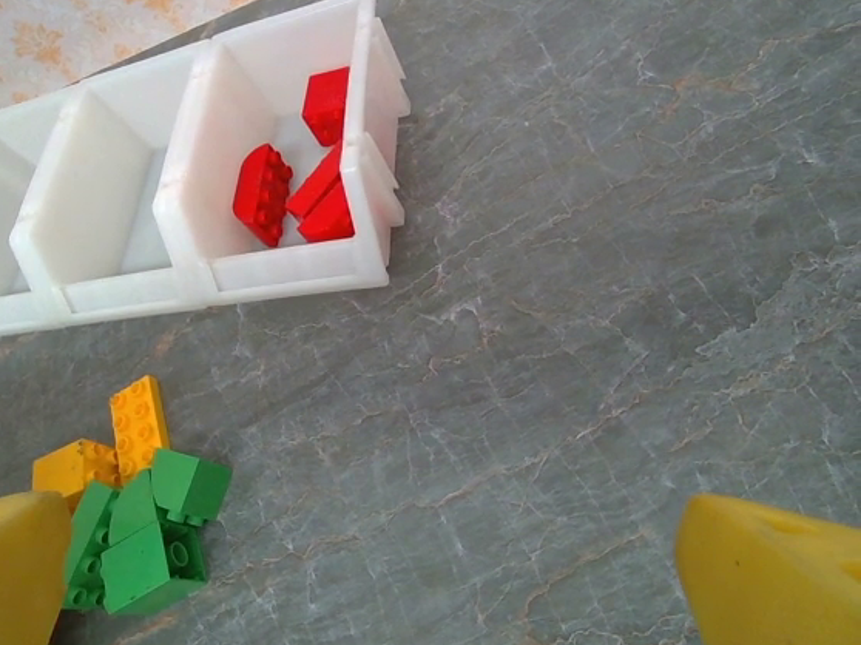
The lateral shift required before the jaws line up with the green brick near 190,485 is ten centimetres left.
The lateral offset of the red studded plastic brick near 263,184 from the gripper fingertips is seven centimetres left.
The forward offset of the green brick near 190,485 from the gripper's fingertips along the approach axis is seventeen centimetres.
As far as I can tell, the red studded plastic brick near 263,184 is thirty-nine centimetres from the camera.
